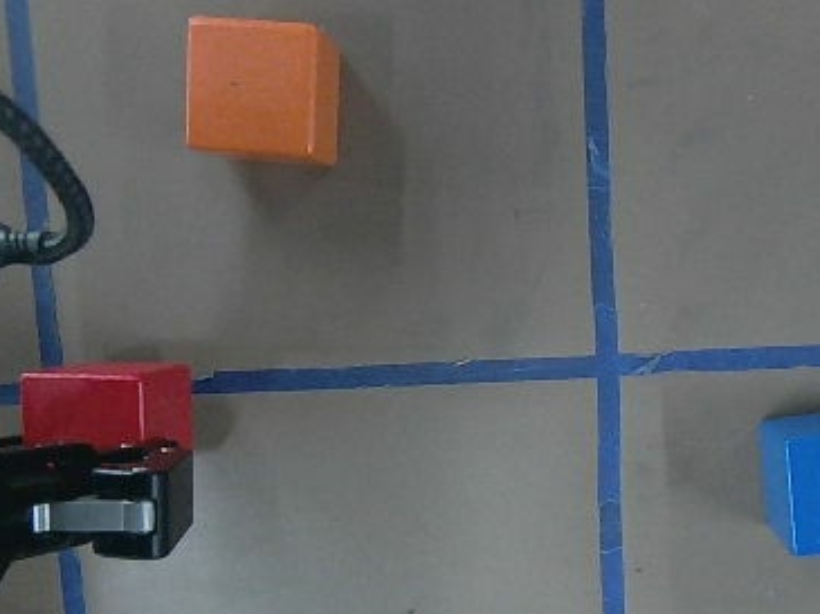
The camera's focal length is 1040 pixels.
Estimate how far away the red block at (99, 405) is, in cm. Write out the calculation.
Actual size ≈ 6.5 cm
Opposite edges: (23, 405), (192, 405)
Size in the image = 192 - 23 = 169 px
Distance from the camera = focal length × actual size / size in the image = 1040 × 6.5 / 169 = 40.0 cm
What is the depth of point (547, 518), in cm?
47.1
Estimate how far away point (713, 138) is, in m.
0.45
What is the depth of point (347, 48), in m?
0.44
